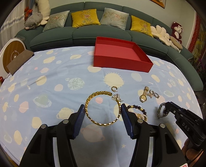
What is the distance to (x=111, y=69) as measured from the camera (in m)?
0.285

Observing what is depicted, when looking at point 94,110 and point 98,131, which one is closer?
point 98,131

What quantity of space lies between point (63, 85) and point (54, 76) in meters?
0.061

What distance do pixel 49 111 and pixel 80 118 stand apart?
131 millimetres

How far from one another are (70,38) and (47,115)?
0.892 m

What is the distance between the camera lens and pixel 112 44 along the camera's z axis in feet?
1.419

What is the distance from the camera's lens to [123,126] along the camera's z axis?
164mm

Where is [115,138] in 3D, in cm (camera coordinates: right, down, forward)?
(2.5, 11.4, 14.5)

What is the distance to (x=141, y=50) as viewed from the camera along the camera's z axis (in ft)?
1.160

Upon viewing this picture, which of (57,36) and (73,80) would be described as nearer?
(73,80)

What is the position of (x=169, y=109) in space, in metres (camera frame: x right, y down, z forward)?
(0.159, 0.055, 0.138)

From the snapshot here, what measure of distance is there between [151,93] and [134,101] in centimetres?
8.3

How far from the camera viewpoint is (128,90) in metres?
0.234

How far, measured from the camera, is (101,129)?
15.7cm

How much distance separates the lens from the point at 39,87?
0.659 ft

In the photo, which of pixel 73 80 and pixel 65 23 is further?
pixel 65 23

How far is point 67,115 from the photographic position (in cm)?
16.5

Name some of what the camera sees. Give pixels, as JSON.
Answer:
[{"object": "gold bracelet", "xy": [103, 108]}]
